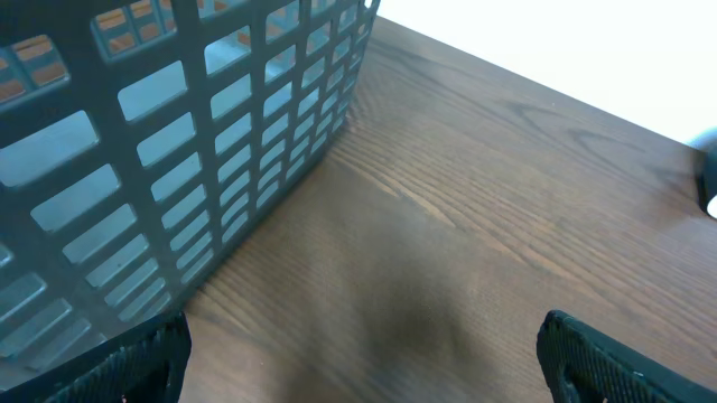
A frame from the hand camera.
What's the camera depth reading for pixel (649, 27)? The depth is 45.1cm.
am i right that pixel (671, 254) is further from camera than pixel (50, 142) yes
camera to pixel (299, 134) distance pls About 26.0cm.
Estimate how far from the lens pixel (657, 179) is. It's about 44.5cm away.
